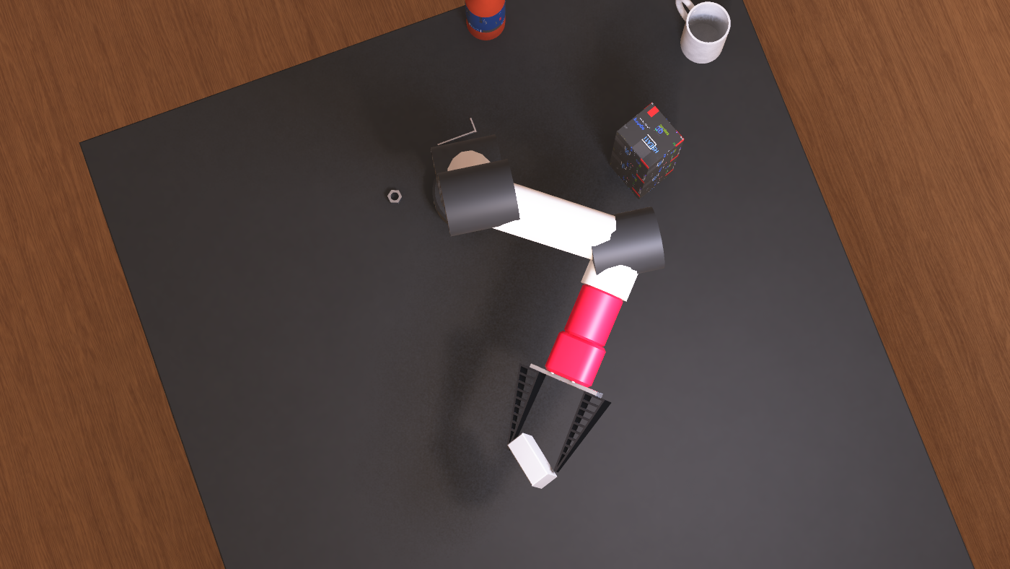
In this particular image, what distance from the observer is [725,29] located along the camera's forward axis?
2.951m

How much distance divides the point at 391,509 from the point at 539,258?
0.435m

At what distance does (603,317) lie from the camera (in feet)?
8.644

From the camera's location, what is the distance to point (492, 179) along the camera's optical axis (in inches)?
100.78

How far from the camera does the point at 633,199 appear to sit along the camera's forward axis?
2967 millimetres

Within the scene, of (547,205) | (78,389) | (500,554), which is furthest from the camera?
(78,389)

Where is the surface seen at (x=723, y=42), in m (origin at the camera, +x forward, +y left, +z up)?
(2.936, -0.328, 0.362)

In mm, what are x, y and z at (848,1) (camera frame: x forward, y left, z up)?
(4002, -704, 578)

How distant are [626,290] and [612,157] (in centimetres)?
33.6

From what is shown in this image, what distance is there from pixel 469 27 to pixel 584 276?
1.755 feet

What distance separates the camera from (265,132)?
9.794ft

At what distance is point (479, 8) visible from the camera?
2.867 m

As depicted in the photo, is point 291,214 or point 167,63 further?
point 167,63

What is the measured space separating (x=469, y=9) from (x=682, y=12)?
335 millimetres

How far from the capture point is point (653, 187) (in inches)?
116.66

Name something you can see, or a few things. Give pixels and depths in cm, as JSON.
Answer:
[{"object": "block", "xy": [532, 461], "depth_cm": 263.8}, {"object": "box", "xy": [646, 150], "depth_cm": 276.4}]

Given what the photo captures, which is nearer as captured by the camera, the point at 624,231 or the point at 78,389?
the point at 624,231

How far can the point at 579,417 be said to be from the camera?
8.626ft
